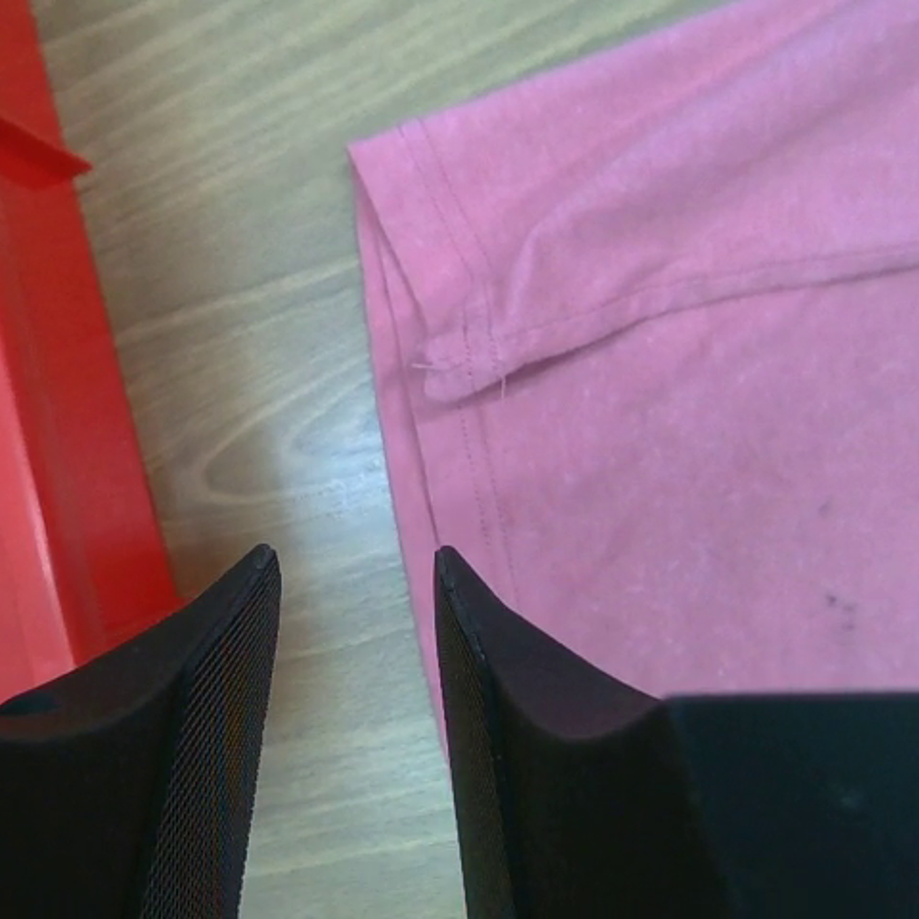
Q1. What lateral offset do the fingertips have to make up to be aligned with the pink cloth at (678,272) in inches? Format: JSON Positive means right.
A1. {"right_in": 3.4}

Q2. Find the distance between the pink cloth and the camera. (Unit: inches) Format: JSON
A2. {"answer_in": 7.9}

